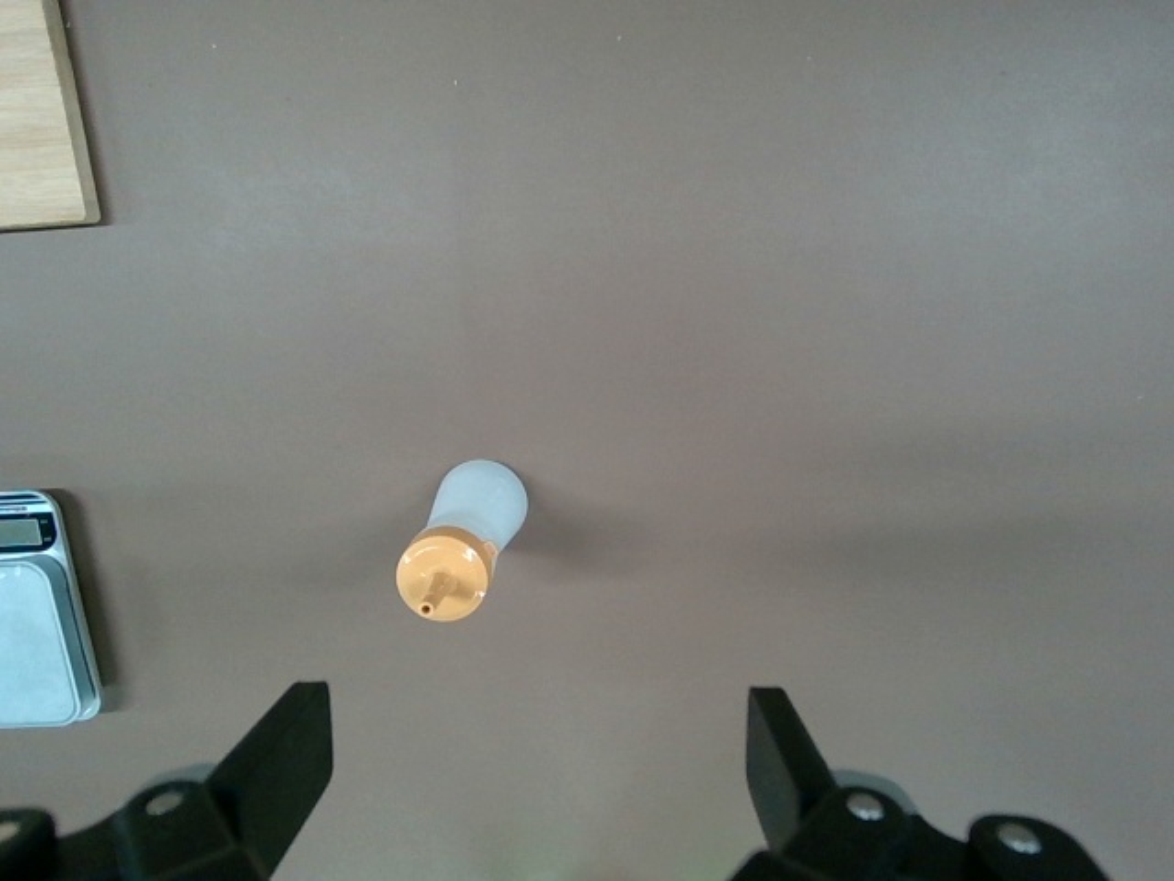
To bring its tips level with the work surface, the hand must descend 388 mm.
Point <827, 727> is 0 mm above the work surface.
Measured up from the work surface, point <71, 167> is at 18 mm.
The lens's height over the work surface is 535 mm.
